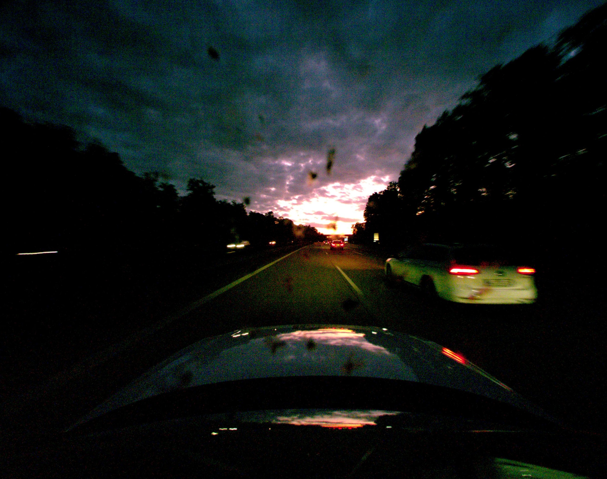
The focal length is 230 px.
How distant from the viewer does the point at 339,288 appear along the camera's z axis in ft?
23.1

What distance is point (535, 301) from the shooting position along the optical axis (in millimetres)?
3218

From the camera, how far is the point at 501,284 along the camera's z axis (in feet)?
11.1

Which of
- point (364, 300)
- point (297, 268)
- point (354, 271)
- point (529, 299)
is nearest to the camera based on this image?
point (529, 299)

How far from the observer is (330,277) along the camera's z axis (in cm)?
892

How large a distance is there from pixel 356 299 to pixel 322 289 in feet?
4.49

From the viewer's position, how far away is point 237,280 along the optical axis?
28.3ft

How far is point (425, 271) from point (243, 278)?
6381 mm

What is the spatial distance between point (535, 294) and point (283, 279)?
693 cm

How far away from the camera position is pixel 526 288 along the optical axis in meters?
3.23

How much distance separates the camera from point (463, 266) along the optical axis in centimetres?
422

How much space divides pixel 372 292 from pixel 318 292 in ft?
4.95

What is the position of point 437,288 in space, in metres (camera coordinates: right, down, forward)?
(2.84, 1.08, 4.98)

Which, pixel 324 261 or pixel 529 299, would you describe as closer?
pixel 529 299

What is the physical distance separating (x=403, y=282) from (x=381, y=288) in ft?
2.19

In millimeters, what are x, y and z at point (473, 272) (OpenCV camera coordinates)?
(2848, 590, 3902)

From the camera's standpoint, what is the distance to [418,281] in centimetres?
581

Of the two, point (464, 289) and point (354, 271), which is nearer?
point (464, 289)

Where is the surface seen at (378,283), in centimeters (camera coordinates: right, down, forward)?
(245, 154, 784)

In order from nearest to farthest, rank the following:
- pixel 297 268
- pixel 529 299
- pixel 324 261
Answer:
1. pixel 529 299
2. pixel 297 268
3. pixel 324 261

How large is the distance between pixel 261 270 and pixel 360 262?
671 centimetres

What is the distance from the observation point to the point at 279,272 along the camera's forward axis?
10.4 meters

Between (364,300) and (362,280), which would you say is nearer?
(364,300)
